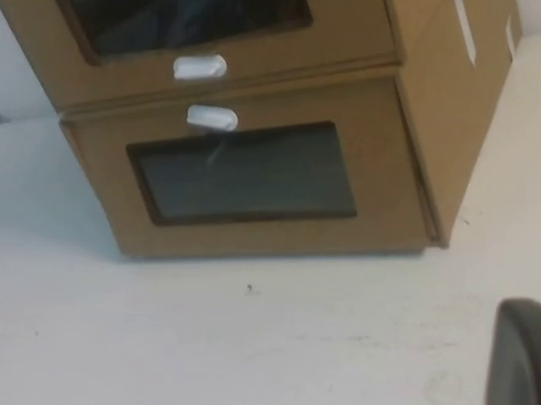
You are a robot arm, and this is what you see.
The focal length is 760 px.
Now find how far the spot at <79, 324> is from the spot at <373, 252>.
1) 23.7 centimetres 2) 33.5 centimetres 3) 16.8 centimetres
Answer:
1) 23.7 centimetres
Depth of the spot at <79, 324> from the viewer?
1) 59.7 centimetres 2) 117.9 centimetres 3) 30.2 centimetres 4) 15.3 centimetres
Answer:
1) 59.7 centimetres
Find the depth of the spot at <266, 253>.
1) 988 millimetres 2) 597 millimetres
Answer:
2) 597 millimetres
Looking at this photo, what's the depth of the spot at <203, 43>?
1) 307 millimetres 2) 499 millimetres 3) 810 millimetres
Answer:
2) 499 millimetres
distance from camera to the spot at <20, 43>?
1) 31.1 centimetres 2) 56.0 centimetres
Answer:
2) 56.0 centimetres
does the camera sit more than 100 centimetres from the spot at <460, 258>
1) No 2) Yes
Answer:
1) No
